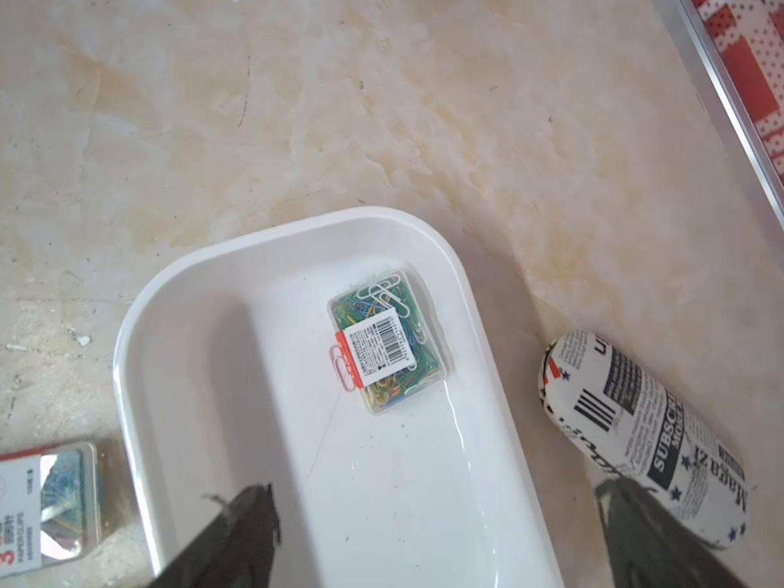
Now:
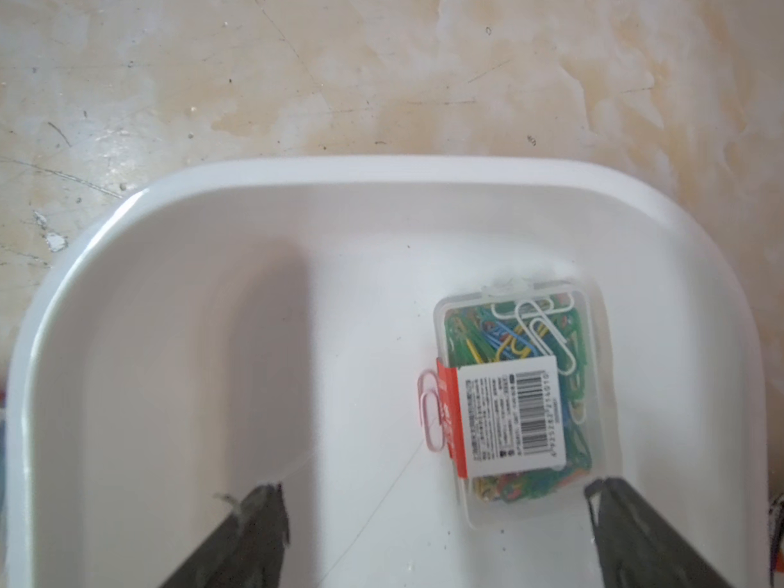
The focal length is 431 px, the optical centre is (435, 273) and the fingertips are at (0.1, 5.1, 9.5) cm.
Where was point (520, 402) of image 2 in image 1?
[381, 337]
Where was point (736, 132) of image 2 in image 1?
[473, 166]
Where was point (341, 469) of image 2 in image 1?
[296, 420]
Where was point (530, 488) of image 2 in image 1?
[405, 386]
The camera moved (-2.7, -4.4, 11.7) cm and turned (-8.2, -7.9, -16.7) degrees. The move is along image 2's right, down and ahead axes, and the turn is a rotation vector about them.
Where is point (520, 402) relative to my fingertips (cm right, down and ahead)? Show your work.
Same point in image 1: (381, 337)
Lens distortion: small
Corrected for the turn = (381, 337) rotated by (8.2, 7.9, 16.7) degrees = (433, 266)
Disparity in y = 266 - 402 = -136 px
Pixels from centre = 266 - 273 = -7 px
Depth = (focal length · move down - pixels from centre · move ahead) / disparity = (431 · (-4.4) - (-7) · 11.7) / (-136) = (-1896.4 - (-81.9)) / (-136) = -1814.5 / (-136) = 13.3 cm
Right of the camera ≈ 2.6 cm
Down from the camera ≈ 3.7 cm
Offset = (right, down, depth) - fingertips = (2.6, 3.7, 13.3) - (0.1, 5.1, 9.5) = (2.5, -1.4, 3.8) cm
Would the fingertips close on that exact spot? no
